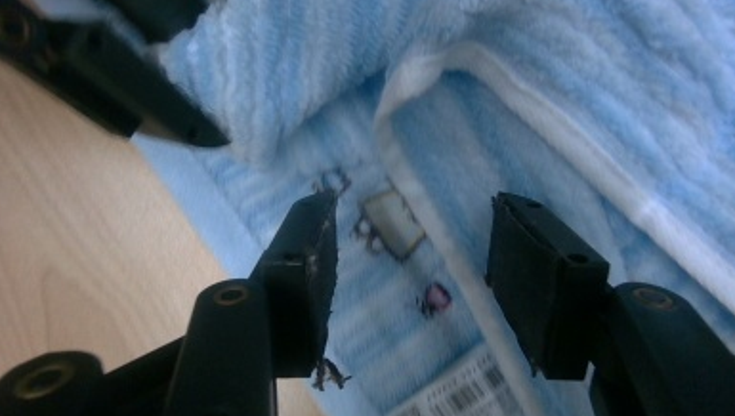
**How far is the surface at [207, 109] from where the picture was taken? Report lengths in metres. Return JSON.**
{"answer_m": 0.108}

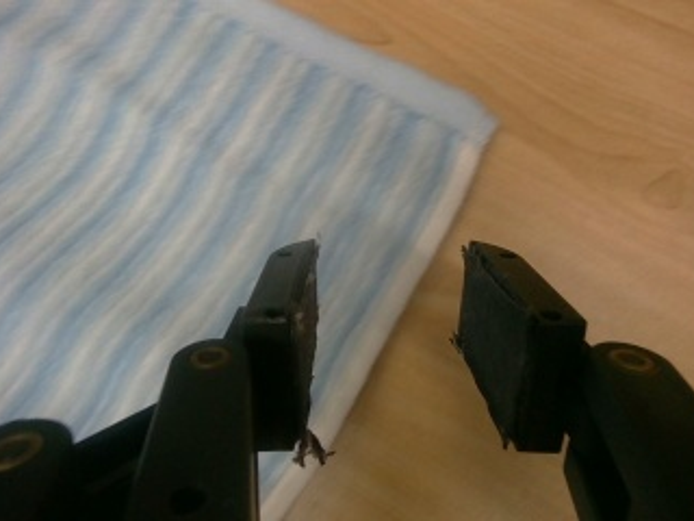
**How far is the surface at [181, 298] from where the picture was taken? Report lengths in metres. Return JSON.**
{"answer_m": 0.157}

